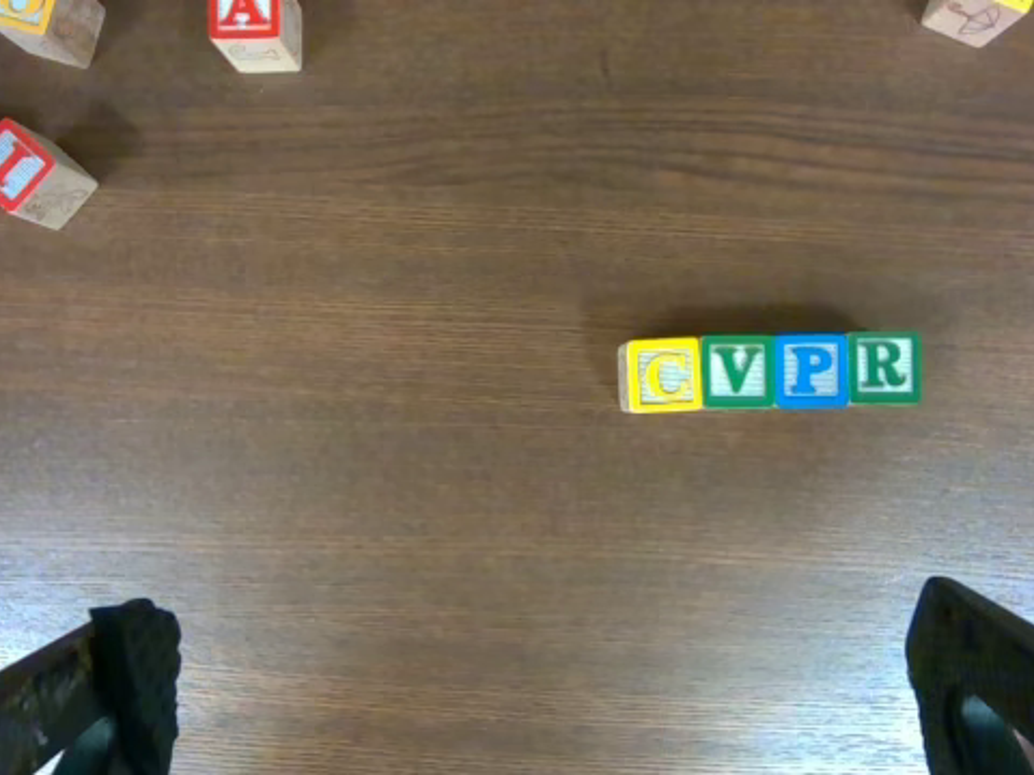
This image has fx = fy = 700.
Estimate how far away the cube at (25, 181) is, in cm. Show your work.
True span ≈ 3.3 cm
Edges: (3, 206), (57, 147)
Span in the image = √((57 - 3)² + (206 - 147)²) = 80 px
Depth = focal length × true span / span in the image = 700 × 3.3 / 80 = 28.9 cm
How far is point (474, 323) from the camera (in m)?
0.318
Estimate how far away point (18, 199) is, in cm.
28.9
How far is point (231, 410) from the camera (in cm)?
31.8
